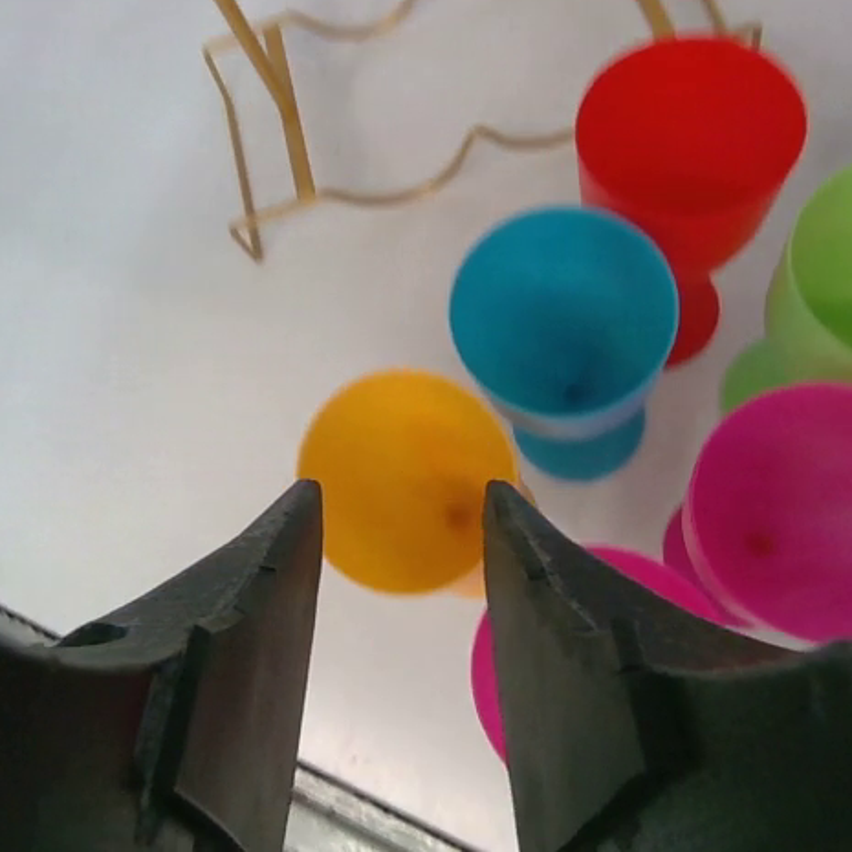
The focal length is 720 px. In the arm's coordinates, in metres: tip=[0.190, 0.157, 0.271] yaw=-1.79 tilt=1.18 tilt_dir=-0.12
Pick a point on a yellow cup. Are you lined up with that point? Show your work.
Yellow cup: at (405, 449)
Going straight down, the gripper lands at: (518, 568)
Offset right in the picture ~ -0.037 m
Offset up in the picture ~ 0.045 m
Picture right, in the arm's axes = (cos(yaw), sin(yaw)) = (cos(-1.79), sin(-1.79)) = (-0.217, -0.976)
Picture up, in the arm's axes = (-sin(yaw), cos(yaw)) = (0.976, -0.217)
Move = offset right * picture right + offset up * picture up = -0.037 * (-0.217, -0.976) + 0.045 * (0.976, -0.217) = (0.052, 0.026) m
Goal = tip + move = (0.190, 0.157) + (0.052, 0.026) = (0.242, 0.183) m
Length of the move = sqrt(0.052**2 + 0.026**2) = 0.058 m
Lined up (within 0.02 m)? 0.058 >= 0.02, so no
